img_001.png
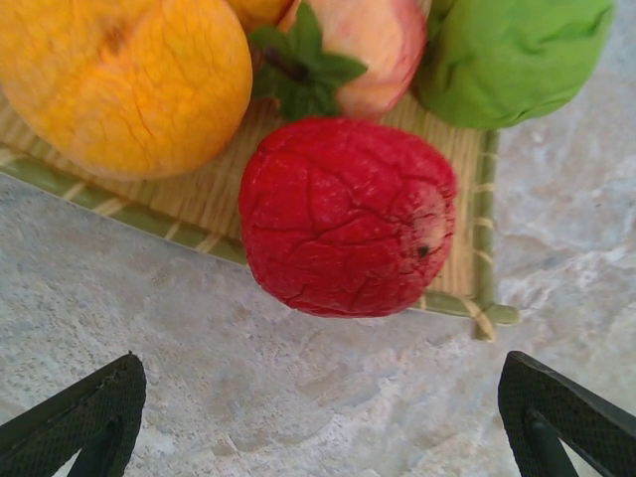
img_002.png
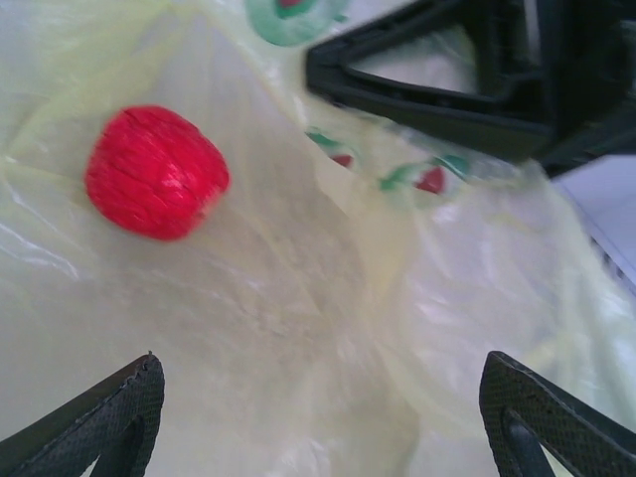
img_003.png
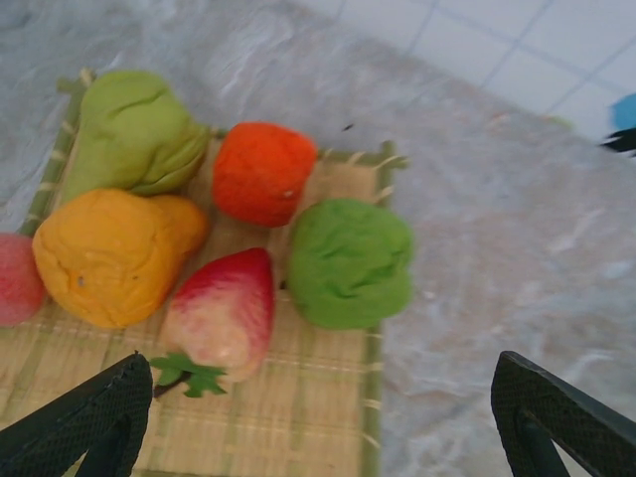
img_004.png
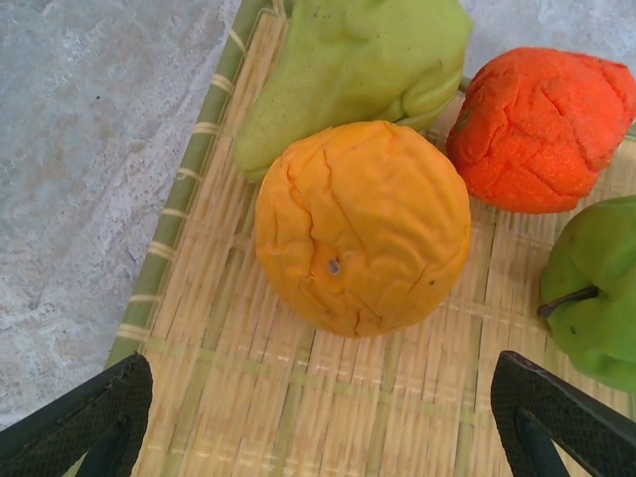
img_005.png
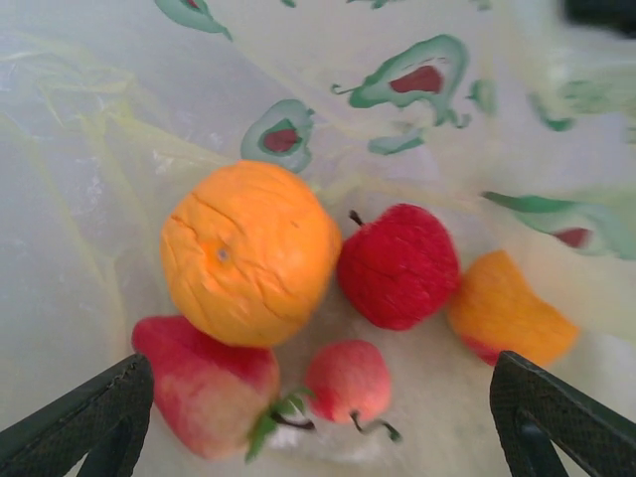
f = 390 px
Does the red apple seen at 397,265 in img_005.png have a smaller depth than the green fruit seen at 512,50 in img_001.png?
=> no
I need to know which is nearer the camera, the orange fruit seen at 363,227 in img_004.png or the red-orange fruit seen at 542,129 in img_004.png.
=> the orange fruit
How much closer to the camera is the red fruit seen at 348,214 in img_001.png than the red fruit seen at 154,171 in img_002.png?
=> 8.5 cm
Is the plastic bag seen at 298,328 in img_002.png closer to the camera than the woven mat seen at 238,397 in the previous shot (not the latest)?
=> no
